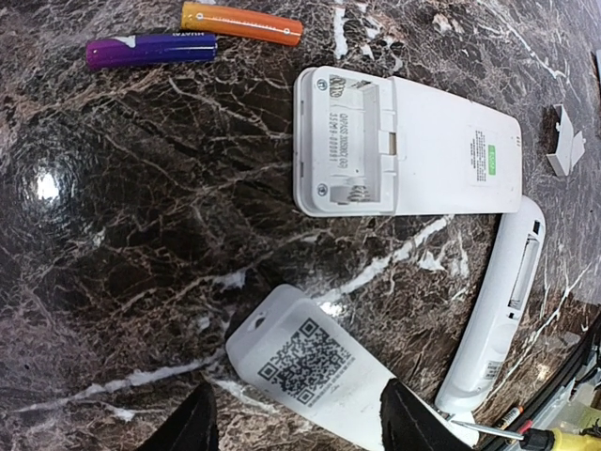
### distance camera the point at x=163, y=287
0.102 meters.

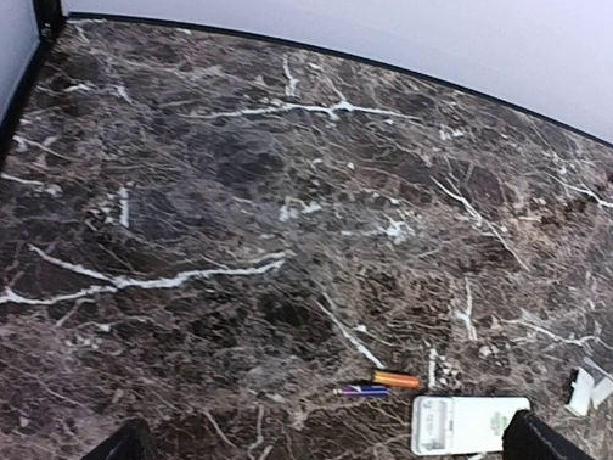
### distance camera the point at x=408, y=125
0.495 meters.

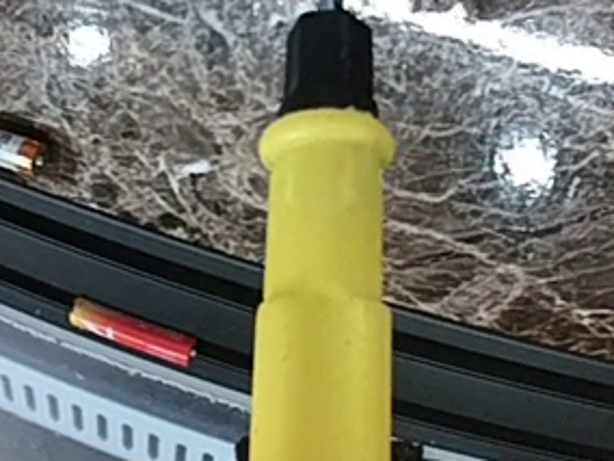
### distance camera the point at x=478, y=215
0.187 meters.

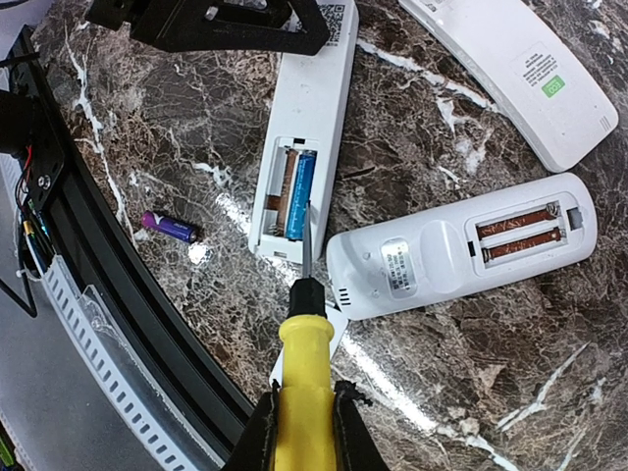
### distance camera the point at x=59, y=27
0.264 meters.

